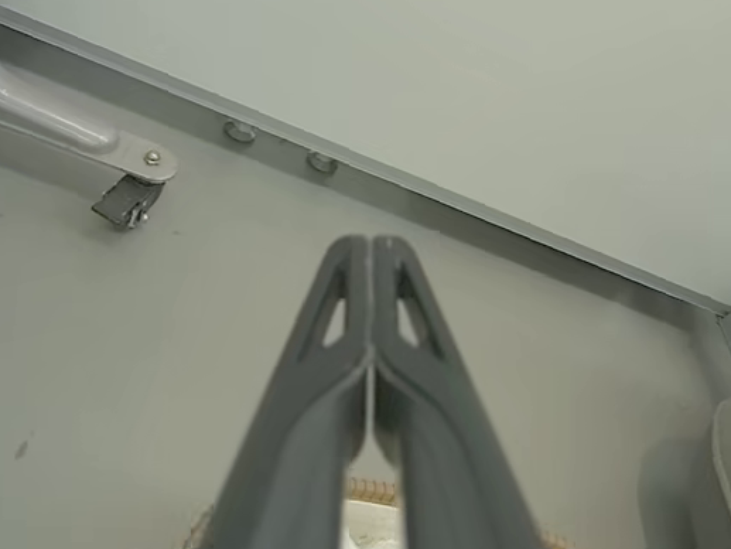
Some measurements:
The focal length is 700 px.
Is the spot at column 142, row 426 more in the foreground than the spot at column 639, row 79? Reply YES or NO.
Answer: YES
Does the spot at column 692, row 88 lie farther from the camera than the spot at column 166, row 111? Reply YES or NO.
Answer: NO
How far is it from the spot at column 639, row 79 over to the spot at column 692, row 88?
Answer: 2.1 inches or so.
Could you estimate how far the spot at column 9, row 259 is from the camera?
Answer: Estimated at 22.8 inches.
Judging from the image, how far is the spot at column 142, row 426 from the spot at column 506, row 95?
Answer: It's about 18.0 inches.
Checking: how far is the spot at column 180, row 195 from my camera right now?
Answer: About 27.8 inches.
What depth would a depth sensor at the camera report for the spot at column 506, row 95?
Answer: About 26.8 inches from the camera.
